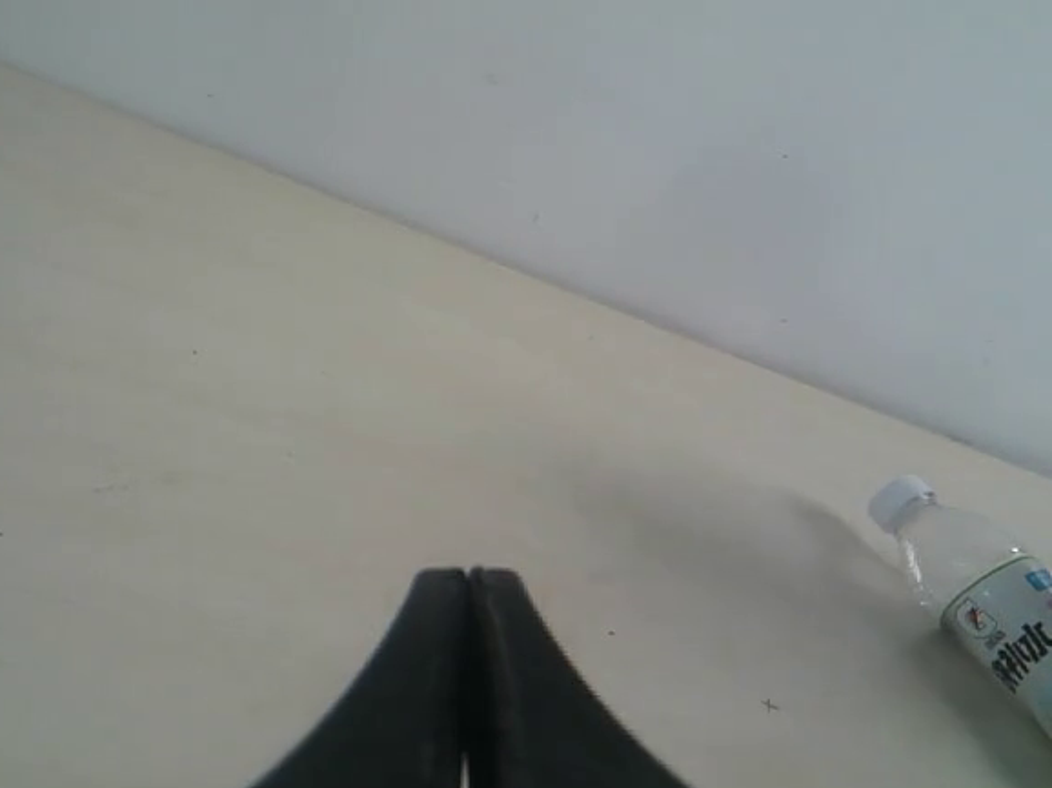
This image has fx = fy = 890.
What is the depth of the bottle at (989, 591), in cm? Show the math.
Real size: about 6.6 cm
Endpoints: (947, 630), (1029, 555)
Apparent size = sqrt((1029 - 947)^2 + (630 - 555)^2) = 111 px
Distance from the camera = focal length * real size / apparent size = 890 * 6.6 / 111 = 52.9 cm
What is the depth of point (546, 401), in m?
0.57
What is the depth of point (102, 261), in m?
0.48
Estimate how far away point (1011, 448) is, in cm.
90.2
